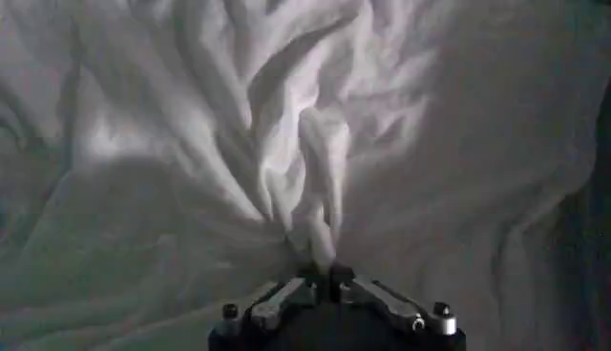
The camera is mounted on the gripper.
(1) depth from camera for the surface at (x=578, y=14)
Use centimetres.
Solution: Approx. 17 cm
